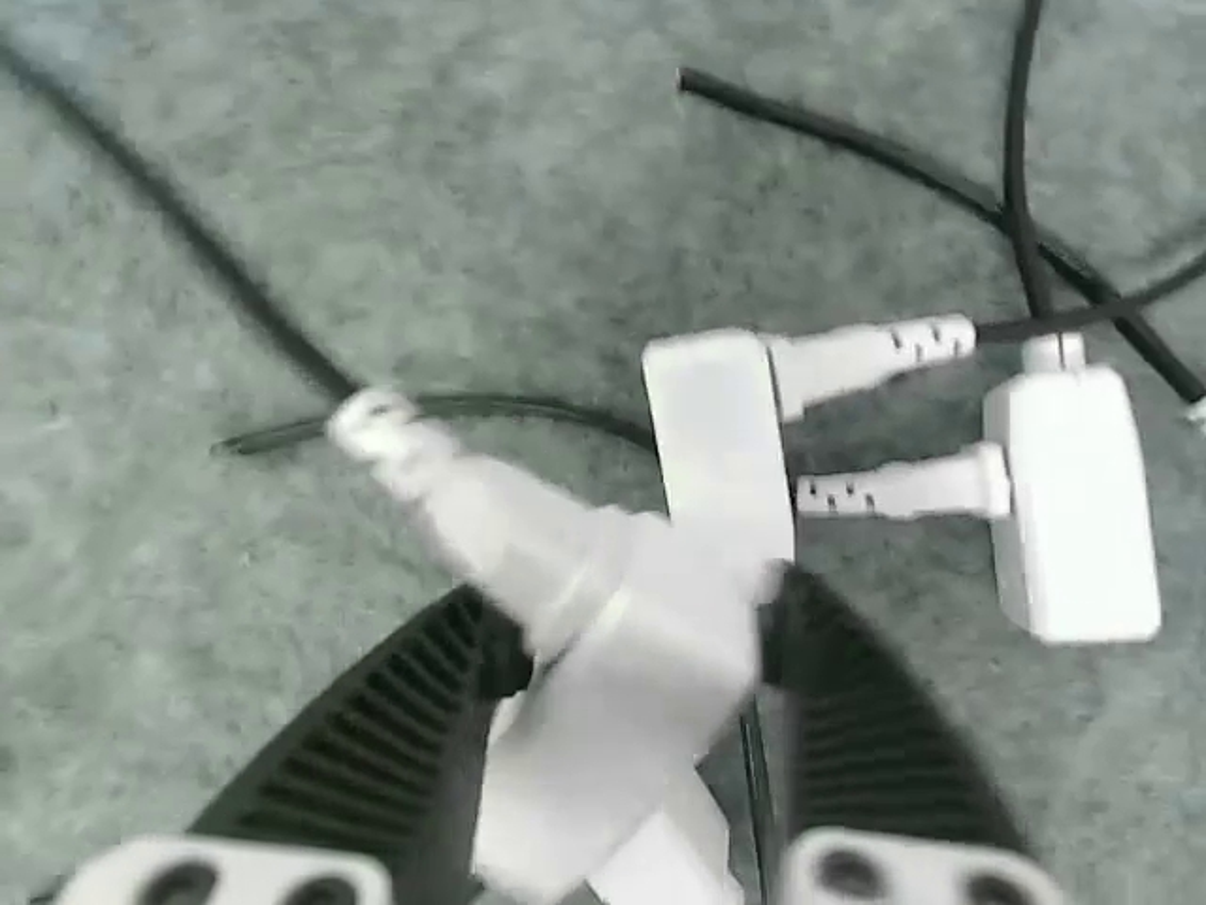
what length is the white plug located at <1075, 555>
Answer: 2.1 in
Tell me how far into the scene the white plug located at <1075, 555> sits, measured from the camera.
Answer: 5.8 in
